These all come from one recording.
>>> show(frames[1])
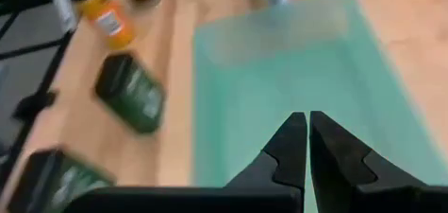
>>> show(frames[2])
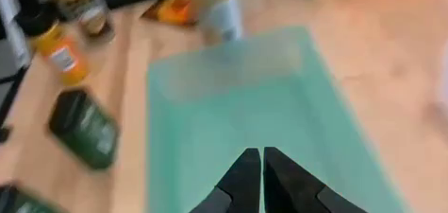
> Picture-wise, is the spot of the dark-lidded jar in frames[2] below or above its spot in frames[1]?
below
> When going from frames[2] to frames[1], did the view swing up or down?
down
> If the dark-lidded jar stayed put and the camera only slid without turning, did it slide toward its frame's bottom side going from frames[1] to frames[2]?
no
